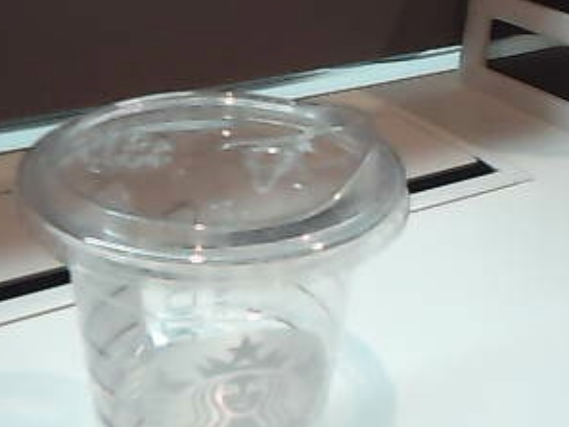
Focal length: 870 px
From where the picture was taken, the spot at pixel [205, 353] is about 20.0 cm away.
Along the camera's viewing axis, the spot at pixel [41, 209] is 19.5 cm out.
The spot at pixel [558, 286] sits 37.3 cm from the camera.
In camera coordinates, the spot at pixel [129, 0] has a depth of 45.0 cm.
